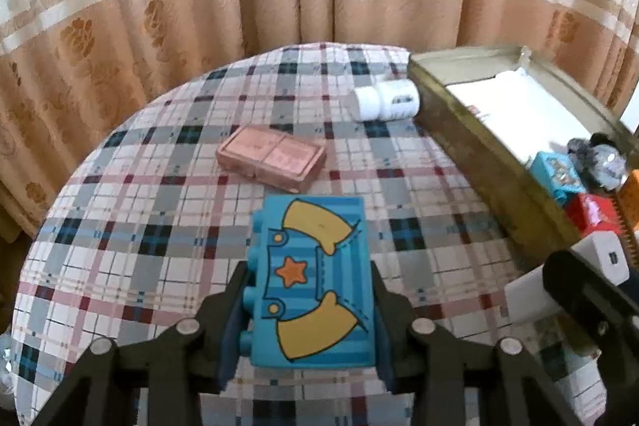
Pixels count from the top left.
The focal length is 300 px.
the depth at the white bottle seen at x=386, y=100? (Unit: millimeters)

236 millimeters.

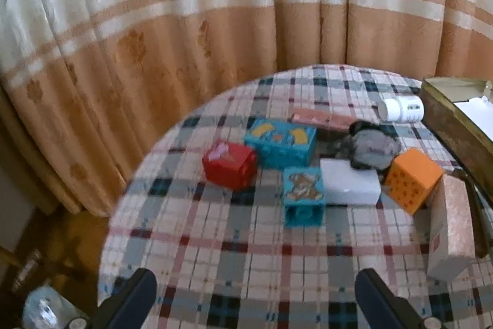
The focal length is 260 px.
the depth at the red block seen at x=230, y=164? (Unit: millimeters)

216 millimeters.

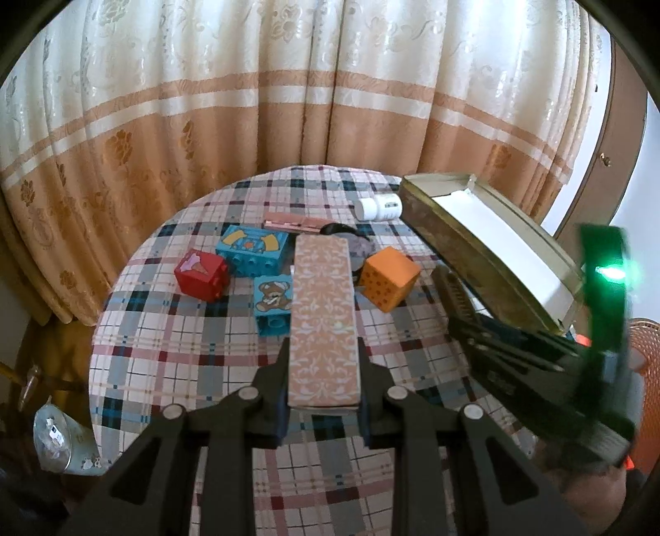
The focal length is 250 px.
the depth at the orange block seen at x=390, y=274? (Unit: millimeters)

206 millimeters.

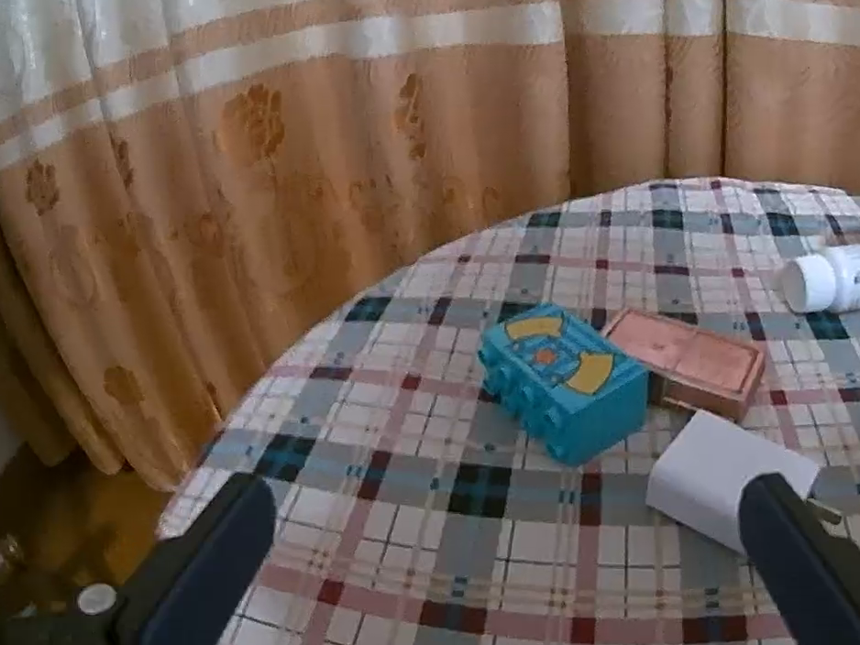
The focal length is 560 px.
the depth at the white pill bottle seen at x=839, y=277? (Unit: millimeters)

250 millimeters.

